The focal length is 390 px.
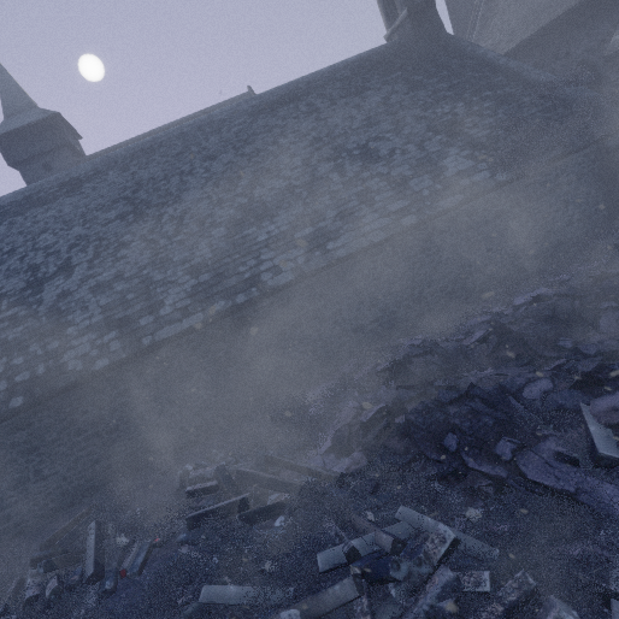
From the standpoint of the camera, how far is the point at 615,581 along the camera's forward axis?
3.55m

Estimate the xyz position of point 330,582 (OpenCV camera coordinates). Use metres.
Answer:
(0.23, 3.14, 4.42)

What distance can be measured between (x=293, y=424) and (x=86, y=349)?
212 inches

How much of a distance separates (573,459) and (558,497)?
542 mm

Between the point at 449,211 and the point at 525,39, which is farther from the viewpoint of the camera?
the point at 525,39

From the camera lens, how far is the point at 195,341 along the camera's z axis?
942cm

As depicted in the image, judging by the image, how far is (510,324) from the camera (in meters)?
7.74

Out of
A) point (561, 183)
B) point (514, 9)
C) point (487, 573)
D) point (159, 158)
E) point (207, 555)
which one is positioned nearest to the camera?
point (487, 573)

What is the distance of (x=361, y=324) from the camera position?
10.5 m

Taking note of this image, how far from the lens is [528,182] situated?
11.2 meters

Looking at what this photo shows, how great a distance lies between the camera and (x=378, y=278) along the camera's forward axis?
10.5 meters

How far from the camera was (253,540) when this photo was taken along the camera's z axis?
214 inches

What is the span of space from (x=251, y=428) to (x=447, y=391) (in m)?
4.66

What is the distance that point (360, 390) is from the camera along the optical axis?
8613mm

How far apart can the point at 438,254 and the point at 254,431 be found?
678 centimetres

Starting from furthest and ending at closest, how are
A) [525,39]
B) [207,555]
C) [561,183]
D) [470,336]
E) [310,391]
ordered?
[525,39]
[561,183]
[310,391]
[470,336]
[207,555]

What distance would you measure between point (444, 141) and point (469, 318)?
19.3ft

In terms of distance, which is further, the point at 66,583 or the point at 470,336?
the point at 470,336

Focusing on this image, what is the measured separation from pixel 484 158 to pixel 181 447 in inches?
458

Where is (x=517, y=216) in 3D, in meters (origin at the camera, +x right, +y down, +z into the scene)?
(5.86, -2.65, 11.30)

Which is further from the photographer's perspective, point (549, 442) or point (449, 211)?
point (449, 211)

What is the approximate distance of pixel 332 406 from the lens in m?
8.50

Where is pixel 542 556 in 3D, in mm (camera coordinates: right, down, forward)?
(2270, 2424, 3882)
